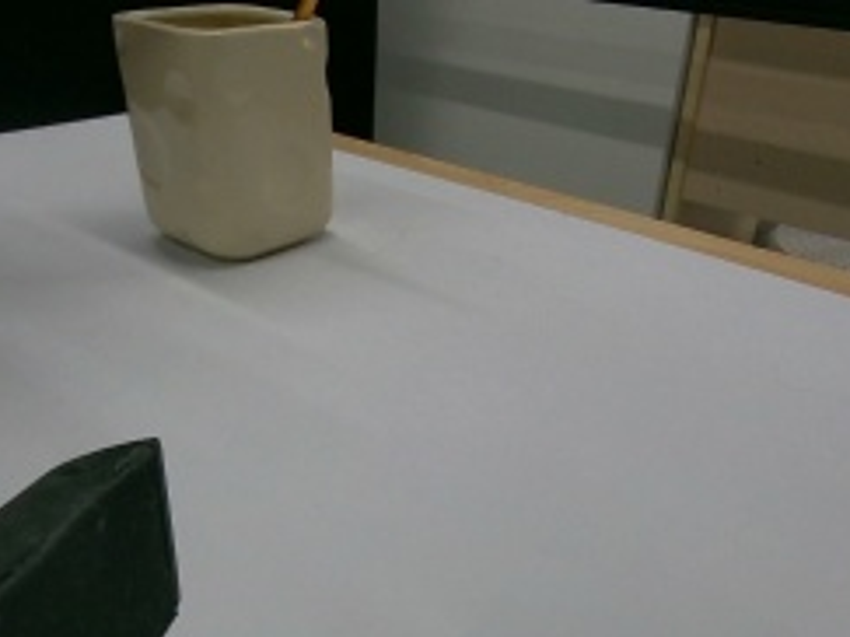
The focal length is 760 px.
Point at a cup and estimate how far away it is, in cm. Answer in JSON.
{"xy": [218, 61], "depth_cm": 32.9}
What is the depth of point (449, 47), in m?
1.69
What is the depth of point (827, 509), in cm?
23.9
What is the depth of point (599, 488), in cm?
24.4
